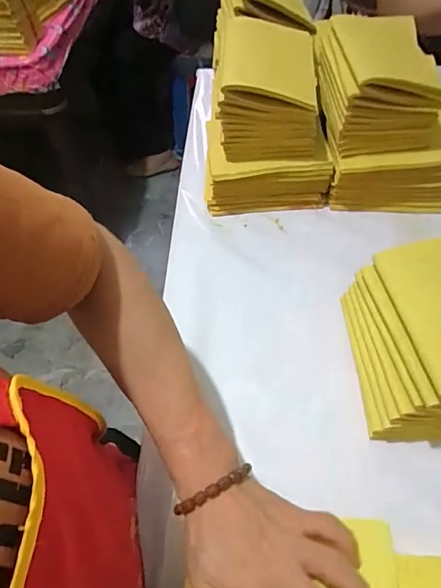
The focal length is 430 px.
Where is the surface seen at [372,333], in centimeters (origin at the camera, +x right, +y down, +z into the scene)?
(15.5, 4.0, 43.6)

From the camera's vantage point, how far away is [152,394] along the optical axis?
313 millimetres

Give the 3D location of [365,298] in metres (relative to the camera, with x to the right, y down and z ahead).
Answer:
(0.153, 0.004, 0.451)

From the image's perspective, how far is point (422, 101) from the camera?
489mm

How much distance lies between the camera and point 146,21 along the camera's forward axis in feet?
4.984

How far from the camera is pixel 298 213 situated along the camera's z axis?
0.607 metres

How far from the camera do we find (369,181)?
566mm

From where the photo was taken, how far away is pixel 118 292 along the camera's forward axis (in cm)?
30.4

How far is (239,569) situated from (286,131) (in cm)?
45.1

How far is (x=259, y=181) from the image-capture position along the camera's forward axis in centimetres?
56.7

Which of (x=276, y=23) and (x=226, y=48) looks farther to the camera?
(x=226, y=48)

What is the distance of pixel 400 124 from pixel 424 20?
0.396 metres

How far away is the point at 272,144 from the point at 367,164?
0.127 m

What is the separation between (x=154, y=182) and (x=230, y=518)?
198.0 cm

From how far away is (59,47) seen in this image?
1172 millimetres

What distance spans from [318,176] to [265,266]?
0.461 ft

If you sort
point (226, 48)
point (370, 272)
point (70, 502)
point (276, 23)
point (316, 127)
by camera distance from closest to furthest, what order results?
1. point (70, 502)
2. point (370, 272)
3. point (316, 127)
4. point (276, 23)
5. point (226, 48)

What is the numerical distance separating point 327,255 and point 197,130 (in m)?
0.375

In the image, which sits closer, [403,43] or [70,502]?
[70,502]

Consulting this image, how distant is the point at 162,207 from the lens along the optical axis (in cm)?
194.5

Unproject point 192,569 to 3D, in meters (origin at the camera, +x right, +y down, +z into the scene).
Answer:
(-0.018, 0.181, 0.290)

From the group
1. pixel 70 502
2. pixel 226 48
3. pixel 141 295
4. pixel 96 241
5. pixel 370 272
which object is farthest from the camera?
pixel 226 48
